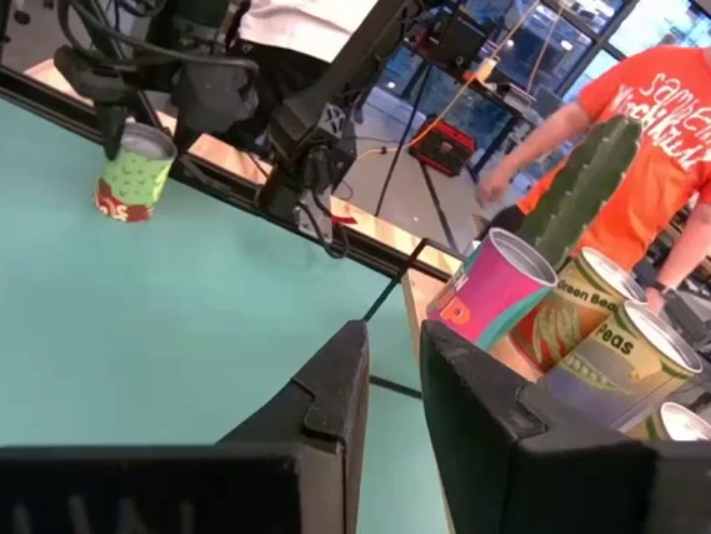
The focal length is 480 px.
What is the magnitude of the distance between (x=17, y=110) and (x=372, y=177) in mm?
2984

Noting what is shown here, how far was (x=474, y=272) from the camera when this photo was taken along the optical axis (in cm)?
36.2

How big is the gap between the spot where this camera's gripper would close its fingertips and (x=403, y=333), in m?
0.525

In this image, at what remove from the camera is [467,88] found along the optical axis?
3.978 m

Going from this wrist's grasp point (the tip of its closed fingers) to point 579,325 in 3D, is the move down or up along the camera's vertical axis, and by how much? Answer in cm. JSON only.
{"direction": "down", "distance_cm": 3.1}

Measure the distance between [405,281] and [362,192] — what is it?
2.769m

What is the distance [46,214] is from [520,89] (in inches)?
169.83

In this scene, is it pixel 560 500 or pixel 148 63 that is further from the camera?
pixel 148 63

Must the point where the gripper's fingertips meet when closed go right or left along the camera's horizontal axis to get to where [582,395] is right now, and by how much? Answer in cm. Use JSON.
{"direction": "right", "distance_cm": 16.0}

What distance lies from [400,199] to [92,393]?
318.0 centimetres

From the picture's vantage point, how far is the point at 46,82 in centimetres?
61.9

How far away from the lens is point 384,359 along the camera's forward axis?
0.566 meters

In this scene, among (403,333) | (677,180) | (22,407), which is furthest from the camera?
(677,180)

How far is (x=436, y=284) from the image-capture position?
44.3 cm

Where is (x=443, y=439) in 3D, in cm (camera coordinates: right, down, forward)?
(1.6, 3.2, 8.9)

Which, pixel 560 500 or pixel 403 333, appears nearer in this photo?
pixel 560 500

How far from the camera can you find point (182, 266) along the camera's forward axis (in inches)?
19.99

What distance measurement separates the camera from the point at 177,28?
1.341 ft

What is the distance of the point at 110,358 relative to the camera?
0.386 meters

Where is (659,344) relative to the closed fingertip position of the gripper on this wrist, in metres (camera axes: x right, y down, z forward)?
(0.204, 0.037, 0.229)

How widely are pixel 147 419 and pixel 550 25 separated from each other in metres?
4.440

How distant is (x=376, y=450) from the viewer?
45.8cm

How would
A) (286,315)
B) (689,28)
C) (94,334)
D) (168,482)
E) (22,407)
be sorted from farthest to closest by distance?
(689,28), (286,315), (94,334), (22,407), (168,482)

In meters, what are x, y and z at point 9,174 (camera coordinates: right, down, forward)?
(-0.343, -0.092, 0.476)

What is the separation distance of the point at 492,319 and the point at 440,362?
28.5 centimetres

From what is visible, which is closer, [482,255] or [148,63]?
[482,255]

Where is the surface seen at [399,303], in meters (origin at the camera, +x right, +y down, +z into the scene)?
(0.061, 0.050, 0.675)
